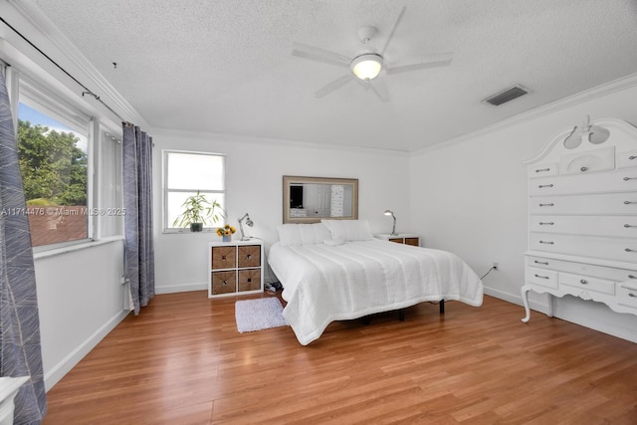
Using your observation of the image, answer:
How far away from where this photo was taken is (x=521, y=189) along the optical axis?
3217 mm

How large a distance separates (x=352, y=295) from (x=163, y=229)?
2.96 metres

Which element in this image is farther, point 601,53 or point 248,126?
point 248,126

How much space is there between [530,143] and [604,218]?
126cm

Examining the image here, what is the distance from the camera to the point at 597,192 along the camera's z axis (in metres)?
2.27

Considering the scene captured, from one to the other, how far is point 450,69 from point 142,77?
8.80ft

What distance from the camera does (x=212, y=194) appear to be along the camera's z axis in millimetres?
4020

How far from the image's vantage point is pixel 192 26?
166 cm

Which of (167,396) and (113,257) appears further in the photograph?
(113,257)

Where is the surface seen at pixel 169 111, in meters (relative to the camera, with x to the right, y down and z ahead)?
(-1.79, -1.21, 3.08)

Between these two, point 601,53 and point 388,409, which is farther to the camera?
point 601,53

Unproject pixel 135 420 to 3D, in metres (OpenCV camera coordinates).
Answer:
(-1.02, 1.16, 1.43)

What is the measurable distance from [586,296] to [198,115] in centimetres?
445

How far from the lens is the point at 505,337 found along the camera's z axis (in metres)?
2.38

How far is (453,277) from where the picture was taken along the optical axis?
2811 millimetres

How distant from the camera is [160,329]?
2545 millimetres

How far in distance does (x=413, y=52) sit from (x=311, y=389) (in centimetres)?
252

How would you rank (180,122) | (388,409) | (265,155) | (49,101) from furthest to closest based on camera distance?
1. (265,155)
2. (180,122)
3. (49,101)
4. (388,409)

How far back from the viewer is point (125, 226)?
2.83 meters

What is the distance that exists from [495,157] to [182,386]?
4.27 meters

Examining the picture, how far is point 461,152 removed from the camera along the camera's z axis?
408 centimetres

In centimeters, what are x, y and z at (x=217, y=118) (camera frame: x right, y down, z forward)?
(-131, -121, 332)

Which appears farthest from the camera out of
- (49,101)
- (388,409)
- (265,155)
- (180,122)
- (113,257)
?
(265,155)
